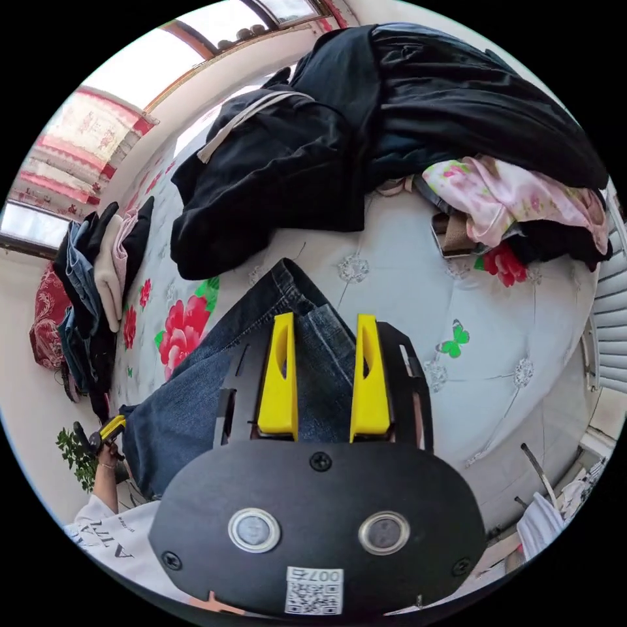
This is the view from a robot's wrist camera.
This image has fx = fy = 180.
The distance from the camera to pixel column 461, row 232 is 141 mm.
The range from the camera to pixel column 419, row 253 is 185 mm.
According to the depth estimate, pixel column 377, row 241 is 202 mm from the camera.
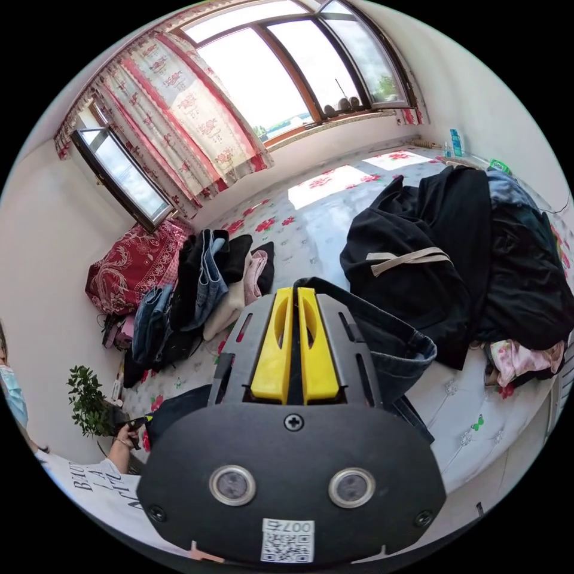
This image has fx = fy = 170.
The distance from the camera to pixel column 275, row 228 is 1014 mm.
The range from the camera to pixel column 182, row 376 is 640 mm.
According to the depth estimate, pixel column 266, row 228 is 1061 mm from the camera.
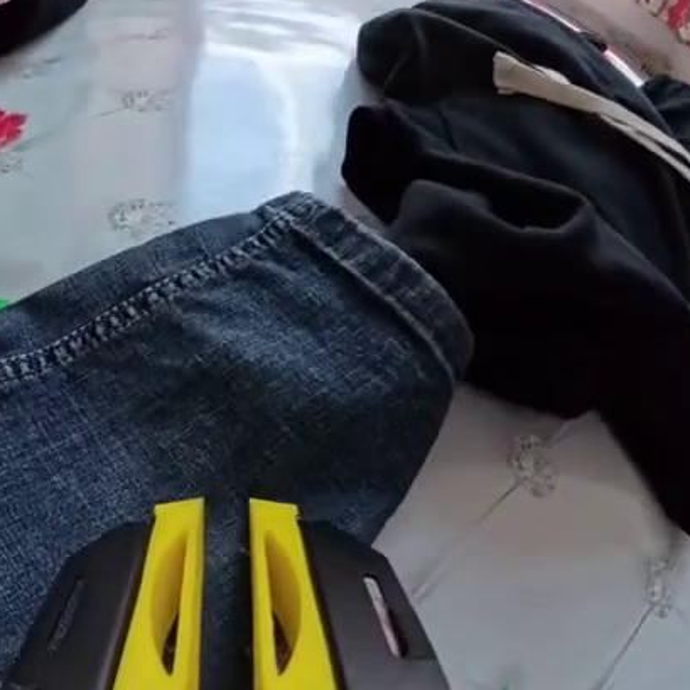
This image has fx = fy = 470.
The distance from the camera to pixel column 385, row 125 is 304 mm.
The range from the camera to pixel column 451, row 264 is 217 mm.
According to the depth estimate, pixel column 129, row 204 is 270 mm from the camera.
